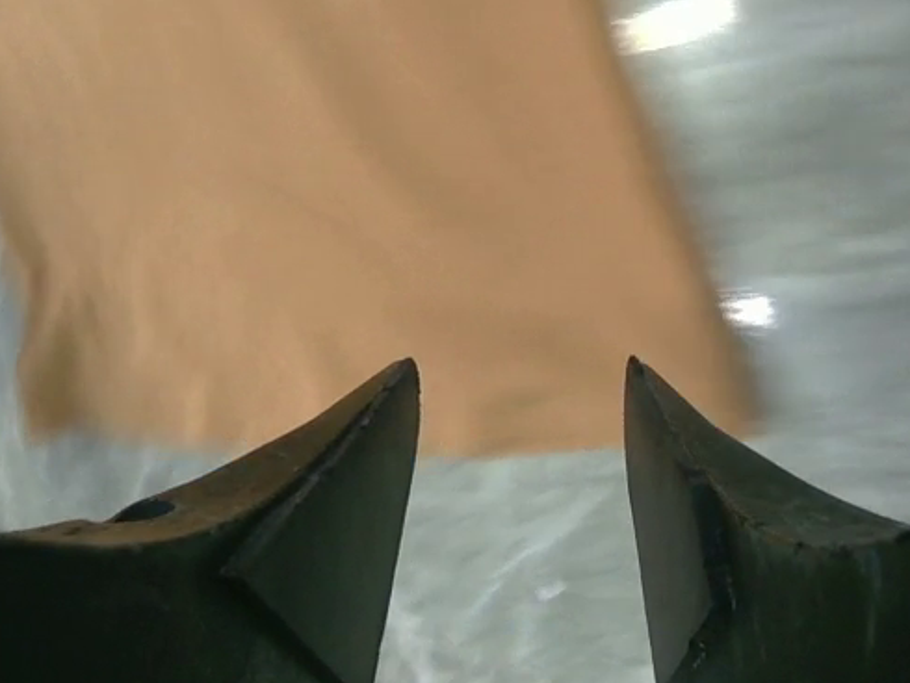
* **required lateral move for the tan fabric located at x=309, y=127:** Left
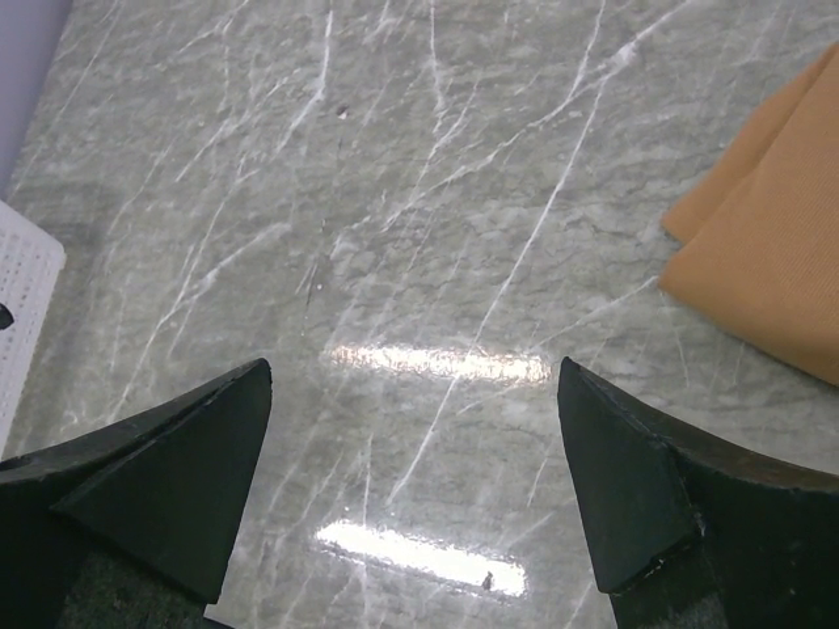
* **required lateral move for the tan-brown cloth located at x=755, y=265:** Right
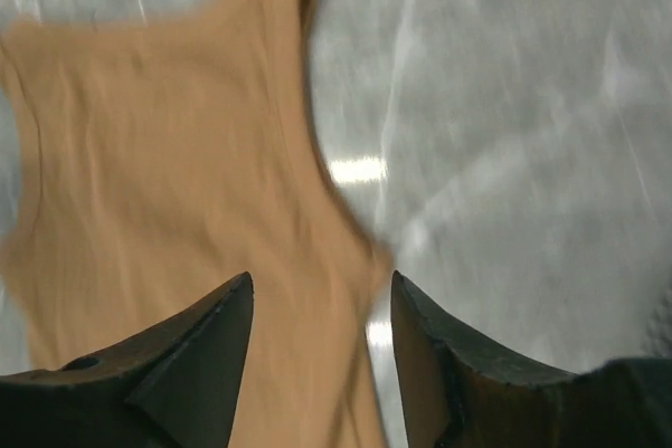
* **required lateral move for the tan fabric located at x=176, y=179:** Left
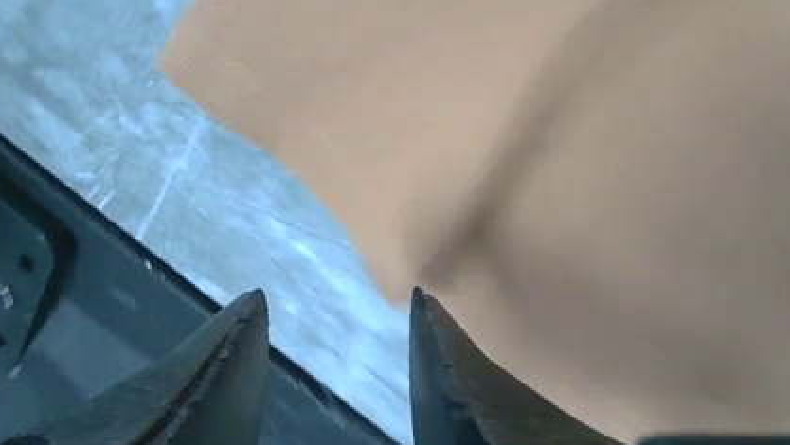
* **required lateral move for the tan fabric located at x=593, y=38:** Right
